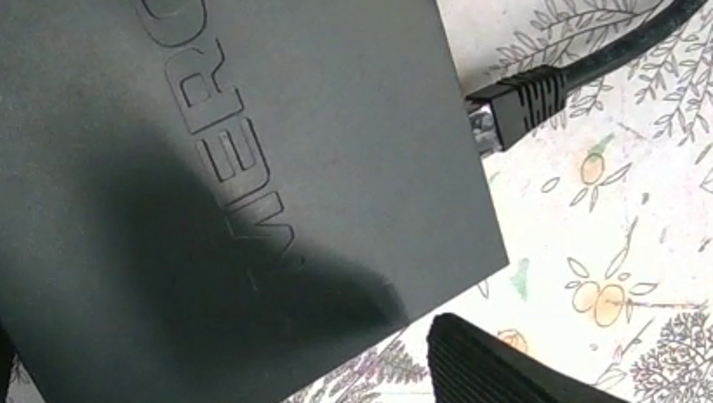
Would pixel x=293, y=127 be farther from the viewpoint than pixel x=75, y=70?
yep
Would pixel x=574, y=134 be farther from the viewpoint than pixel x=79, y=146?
yep
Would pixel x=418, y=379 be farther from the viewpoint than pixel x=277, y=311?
yep
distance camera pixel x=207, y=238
13.4 cm
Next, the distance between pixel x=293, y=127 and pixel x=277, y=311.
3.5 cm
